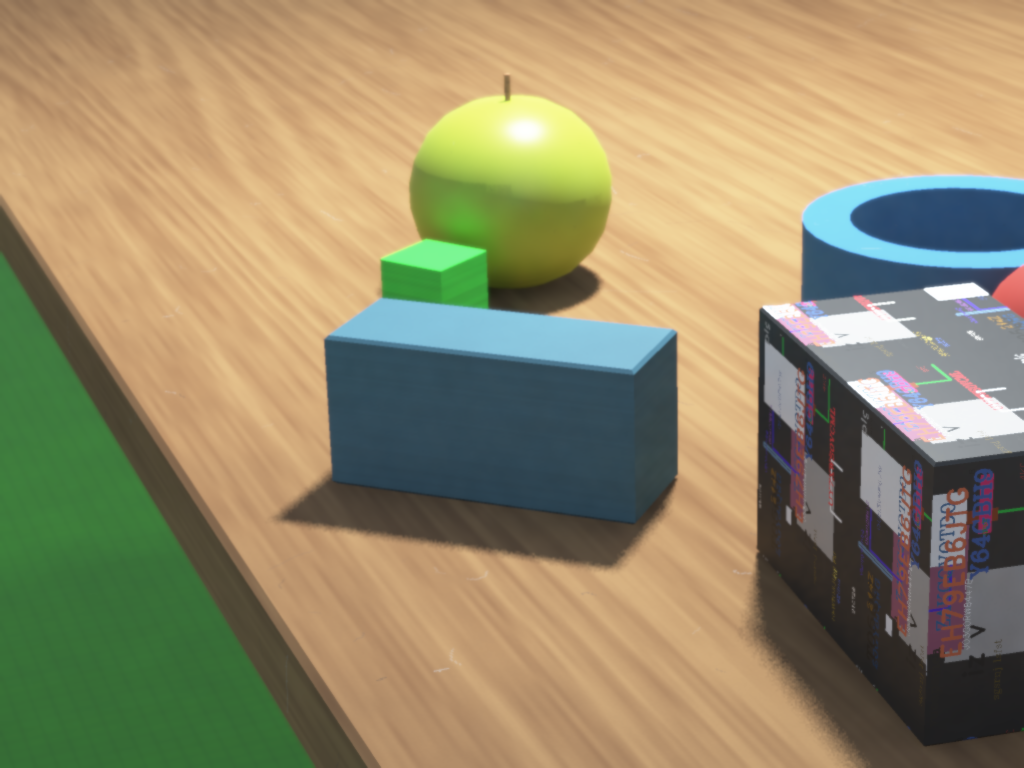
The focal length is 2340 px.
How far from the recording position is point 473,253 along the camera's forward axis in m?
0.835

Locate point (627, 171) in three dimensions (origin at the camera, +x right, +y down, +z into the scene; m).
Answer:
(0.051, -0.094, 1.032)

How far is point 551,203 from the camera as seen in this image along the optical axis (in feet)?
2.769

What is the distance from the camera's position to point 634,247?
3.040 feet

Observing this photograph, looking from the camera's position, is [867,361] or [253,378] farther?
[253,378]

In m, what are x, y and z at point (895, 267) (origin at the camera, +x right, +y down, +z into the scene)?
(0.122, -0.037, 0.744)

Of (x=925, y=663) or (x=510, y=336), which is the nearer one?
(x=925, y=663)

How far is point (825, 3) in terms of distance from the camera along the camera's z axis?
136.0 cm

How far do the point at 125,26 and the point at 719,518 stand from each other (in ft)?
2.545

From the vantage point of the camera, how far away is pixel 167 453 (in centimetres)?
74.0

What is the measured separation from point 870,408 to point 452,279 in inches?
11.34

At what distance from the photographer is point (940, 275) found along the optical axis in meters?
0.739

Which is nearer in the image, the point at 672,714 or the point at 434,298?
the point at 672,714

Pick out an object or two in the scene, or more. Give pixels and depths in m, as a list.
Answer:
- block [504,408]: 0.678 m

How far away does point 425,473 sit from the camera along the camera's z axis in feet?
2.283

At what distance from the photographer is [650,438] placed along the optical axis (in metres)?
0.678

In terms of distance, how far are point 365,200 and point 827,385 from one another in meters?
0.445

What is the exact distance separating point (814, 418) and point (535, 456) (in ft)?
0.356
